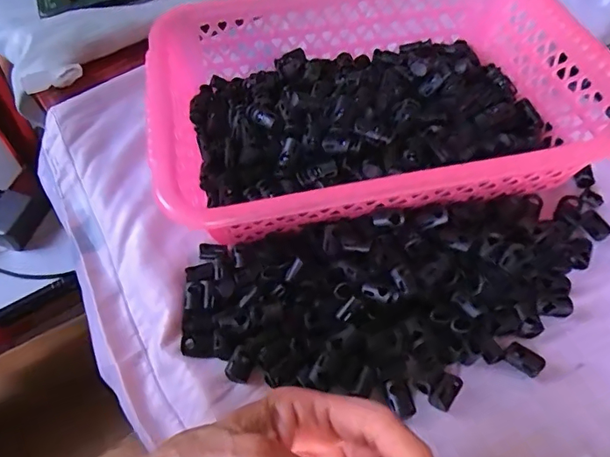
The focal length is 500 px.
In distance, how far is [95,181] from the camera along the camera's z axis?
1.254ft

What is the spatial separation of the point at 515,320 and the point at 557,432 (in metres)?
0.061

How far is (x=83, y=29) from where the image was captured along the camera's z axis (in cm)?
44.6

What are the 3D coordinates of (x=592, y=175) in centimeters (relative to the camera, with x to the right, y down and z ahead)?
(20.3, -3.9, 38.1)

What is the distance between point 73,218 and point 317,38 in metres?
0.253

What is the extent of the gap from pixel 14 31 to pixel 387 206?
1.358 ft

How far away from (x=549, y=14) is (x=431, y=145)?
0.146 meters

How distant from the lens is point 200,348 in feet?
0.991

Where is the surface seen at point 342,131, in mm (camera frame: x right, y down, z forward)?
(24, -65, 333)

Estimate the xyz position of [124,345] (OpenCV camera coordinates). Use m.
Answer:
(-0.118, 0.076, 0.315)

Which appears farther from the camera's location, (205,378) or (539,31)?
(539,31)

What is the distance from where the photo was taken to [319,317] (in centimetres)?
30.4

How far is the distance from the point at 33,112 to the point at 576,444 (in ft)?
1.663

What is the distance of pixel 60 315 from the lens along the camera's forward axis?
0.706 m

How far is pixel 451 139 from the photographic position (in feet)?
1.139

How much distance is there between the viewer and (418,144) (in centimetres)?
34.4

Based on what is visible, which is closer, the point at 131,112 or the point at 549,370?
the point at 549,370

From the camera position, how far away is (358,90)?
36.1 centimetres

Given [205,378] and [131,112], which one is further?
[131,112]

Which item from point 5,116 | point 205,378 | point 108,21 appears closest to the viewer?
point 205,378

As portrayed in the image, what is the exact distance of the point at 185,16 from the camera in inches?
14.81

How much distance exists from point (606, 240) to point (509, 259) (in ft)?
0.264

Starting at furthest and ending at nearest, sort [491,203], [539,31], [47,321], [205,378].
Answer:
[47,321] > [539,31] > [491,203] > [205,378]
